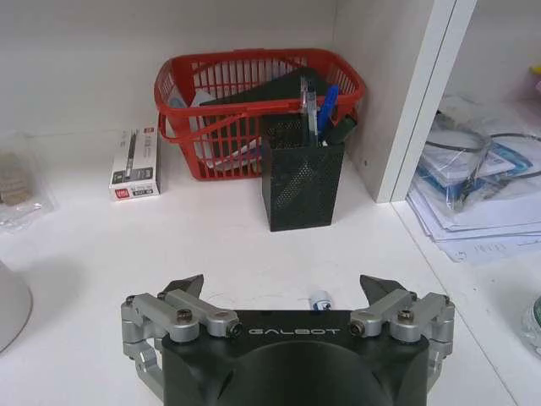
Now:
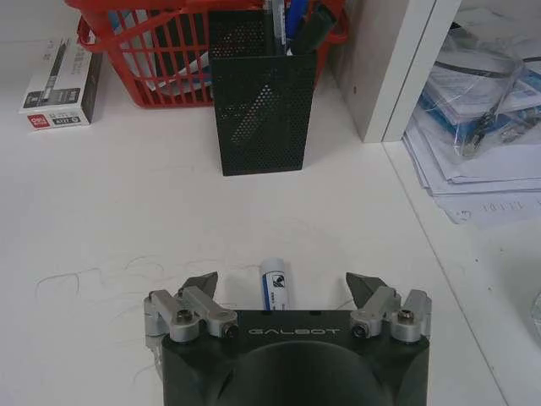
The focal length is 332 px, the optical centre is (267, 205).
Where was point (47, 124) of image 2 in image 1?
[128, 195]
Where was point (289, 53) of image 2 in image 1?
[324, 144]
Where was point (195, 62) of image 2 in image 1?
[246, 146]
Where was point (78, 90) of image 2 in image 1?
[151, 169]
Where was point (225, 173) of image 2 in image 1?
[271, 230]
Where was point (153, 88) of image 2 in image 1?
[211, 166]
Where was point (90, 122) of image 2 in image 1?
[160, 192]
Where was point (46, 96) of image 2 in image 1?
[127, 175]
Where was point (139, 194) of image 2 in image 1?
[206, 247]
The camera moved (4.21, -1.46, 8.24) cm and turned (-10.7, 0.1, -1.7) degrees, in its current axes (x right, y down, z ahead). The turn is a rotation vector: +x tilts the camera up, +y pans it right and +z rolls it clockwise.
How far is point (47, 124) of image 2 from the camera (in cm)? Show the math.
Same point in image 1: (128, 195)
Lens distortion: small
Without the rotation = (128, 195) rotated by (10.7, -0.1, 1.7) degrees = (125, 128)
Shift in x = 125 - 47 = 78 px
Pixels from centre = 125 - 267 = -142 px
Depth = (focal length · move right - pixels from centre · move ahead) / shift = (332 · 4.21 - (-142) · 8.24) / 78 = (1397.72 - (-1170.08)) / 78 = 2567.8 / 78 = 32.9 cm
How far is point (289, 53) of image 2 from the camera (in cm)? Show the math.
Same point in image 1: (324, 144)
Lens distortion: small
Without the rotation = (324, 144) rotated by (10.7, -0.1, 1.7) degrees = (329, 79)
Shift in x = 329 - 289 = 40 px
Pixels from centre = 329 - 267 = 62 px
Depth = (focal length · move right - pixels from centre · move ahead) / shift = (332 · 4.21 - 62 · 8.24) / 40 = (1397.72 - 510.88) / 40 = 886.84 / 40 = 22.2 cm
